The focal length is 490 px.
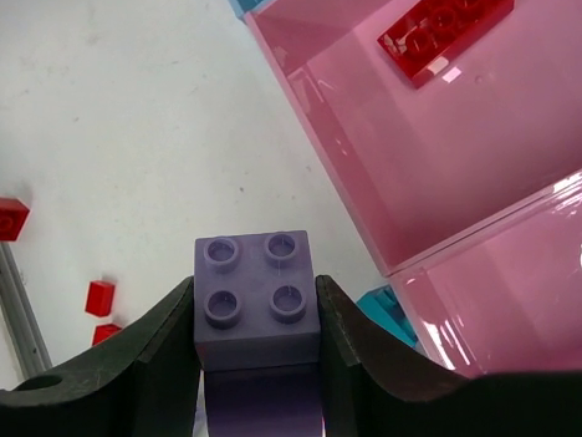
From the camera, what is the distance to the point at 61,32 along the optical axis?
40.3 centimetres

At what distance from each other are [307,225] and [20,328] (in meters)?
0.269

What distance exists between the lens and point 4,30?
43.1cm

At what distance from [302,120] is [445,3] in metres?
0.106

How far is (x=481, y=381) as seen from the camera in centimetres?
3.4

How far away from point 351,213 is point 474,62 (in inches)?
4.85

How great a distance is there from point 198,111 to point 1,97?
21.1cm

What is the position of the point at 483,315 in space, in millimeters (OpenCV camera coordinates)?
(103, 52, 265)

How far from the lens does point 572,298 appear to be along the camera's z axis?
0.250 m

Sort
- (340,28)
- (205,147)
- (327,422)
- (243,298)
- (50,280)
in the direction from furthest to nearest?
(50,280) → (205,147) → (340,28) → (243,298) → (327,422)

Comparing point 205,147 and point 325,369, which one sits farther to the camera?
point 205,147

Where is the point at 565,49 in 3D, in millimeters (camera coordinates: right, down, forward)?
(142, -88, 257)

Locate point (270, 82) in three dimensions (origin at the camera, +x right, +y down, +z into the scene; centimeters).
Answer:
(-1.4, -9.0, 32.6)

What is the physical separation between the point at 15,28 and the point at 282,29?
29.2cm

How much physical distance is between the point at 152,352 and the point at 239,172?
0.249 m

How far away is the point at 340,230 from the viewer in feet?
0.989

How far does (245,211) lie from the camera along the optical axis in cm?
32.7

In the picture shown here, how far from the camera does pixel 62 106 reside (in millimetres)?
398

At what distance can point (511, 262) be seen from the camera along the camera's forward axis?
0.261 meters

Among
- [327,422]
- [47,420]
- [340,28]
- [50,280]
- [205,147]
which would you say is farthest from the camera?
[50,280]

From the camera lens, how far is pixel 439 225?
276 millimetres

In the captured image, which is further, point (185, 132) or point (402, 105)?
point (185, 132)
